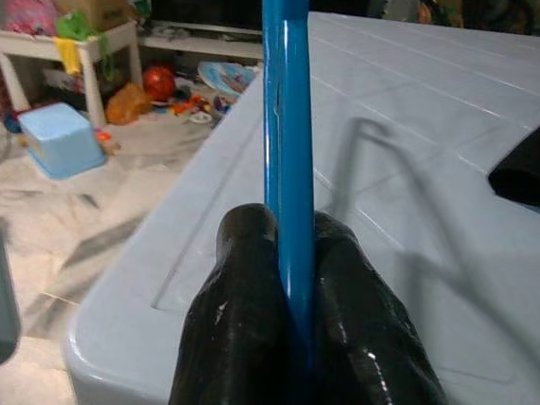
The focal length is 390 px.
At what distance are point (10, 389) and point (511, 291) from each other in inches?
40.33

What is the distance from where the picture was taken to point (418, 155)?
29.1 centimetres

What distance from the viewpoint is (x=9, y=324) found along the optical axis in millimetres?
397

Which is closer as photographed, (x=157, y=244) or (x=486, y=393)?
(x=486, y=393)

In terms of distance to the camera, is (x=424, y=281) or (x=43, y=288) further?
(x=43, y=288)

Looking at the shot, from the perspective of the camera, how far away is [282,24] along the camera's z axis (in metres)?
0.090

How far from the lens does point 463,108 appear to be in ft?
1.260

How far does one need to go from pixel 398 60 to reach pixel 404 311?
1.703 feet

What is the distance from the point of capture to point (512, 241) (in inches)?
8.55

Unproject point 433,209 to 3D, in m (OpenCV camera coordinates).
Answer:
(0.098, 0.004, 0.234)

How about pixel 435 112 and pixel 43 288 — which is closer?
pixel 435 112

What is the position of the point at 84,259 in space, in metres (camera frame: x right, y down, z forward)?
(-0.564, 0.173, 1.151)

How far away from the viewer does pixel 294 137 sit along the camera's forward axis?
8.2cm

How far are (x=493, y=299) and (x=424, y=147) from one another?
0.497 feet

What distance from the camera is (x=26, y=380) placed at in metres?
0.856

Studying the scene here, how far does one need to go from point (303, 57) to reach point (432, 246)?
152 millimetres

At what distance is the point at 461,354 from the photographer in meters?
0.154
